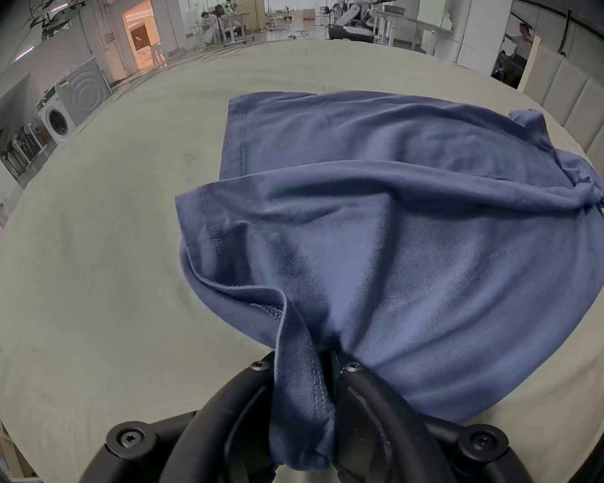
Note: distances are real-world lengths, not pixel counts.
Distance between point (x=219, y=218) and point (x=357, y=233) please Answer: 10.9 cm
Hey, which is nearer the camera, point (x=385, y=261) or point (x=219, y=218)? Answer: point (x=385, y=261)
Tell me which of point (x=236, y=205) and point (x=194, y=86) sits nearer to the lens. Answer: point (x=236, y=205)
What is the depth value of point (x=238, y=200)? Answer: 18.1 cm
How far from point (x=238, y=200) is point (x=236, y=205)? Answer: 0.5 cm
